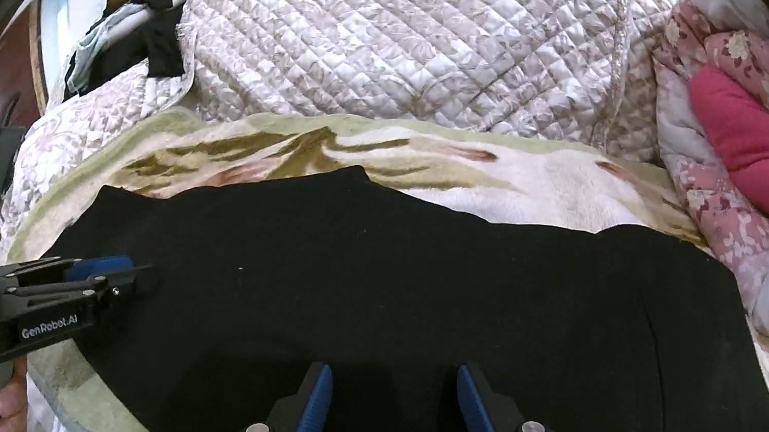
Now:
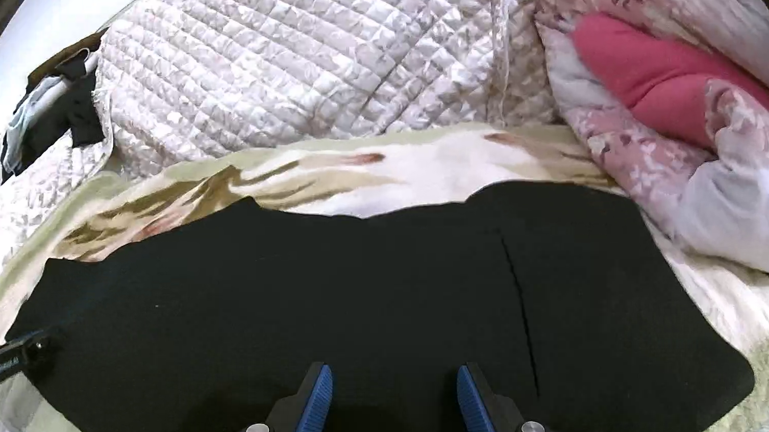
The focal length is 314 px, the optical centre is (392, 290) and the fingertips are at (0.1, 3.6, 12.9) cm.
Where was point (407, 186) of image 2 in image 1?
[526, 196]
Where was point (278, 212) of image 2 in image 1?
[395, 192]
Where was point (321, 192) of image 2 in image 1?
[438, 180]
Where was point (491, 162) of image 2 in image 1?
[604, 192]
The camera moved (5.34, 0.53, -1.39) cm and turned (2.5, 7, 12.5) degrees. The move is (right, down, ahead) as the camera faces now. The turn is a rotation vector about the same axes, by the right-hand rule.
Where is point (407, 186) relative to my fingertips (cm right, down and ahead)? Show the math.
Same point in image 1: (526, 196)
Lens distortion: too large to triangulate
Estimated depth ≈ 27.5 cm
Right of the camera ≈ 1.4 cm
Down from the camera ≈ -9.5 cm
From the fingertips = (right, down, depth) − fingertips = (1.4, -9.5, 27.5) − (0.1, 3.6, 12.9) = (1.3, -13.1, 14.6) cm
Between the fingers? no
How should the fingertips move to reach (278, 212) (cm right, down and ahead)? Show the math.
Same point in image 1: (395, 192)
Lens distortion: too large to triangulate
Estimated depth ≈ 23.7 cm
Right of the camera ≈ -9.2 cm
Down from the camera ≈ -6.3 cm
From the fingertips = (right, down, depth) − fingertips = (-9.2, -6.3, 23.7) − (0.1, 3.6, 12.9) = (-9.3, -9.9, 10.8) cm
Between the fingers? no
